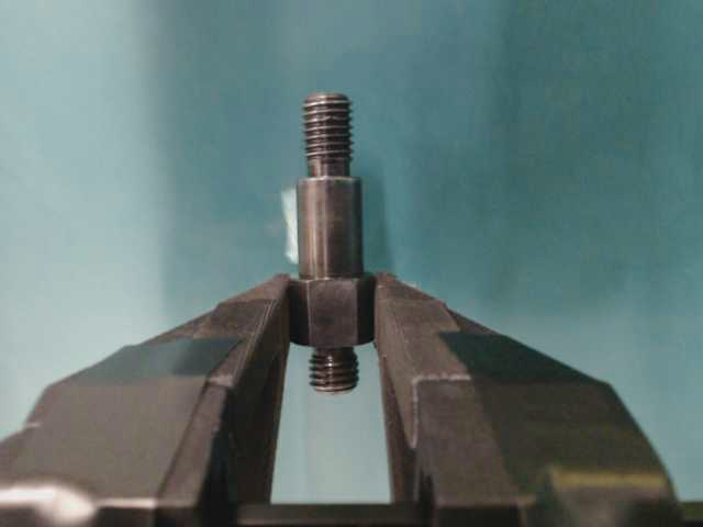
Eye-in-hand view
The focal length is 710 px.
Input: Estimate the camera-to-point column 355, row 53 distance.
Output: Depth: 17.6 centimeters.
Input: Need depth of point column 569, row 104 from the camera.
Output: It's 18.2 centimeters away.
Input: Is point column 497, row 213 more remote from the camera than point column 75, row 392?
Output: Yes
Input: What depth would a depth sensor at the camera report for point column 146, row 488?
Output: 6.4 centimeters.
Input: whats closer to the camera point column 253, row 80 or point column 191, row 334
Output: Pretty sure it's point column 191, row 334.
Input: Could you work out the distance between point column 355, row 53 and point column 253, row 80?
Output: approx 2.6 centimeters
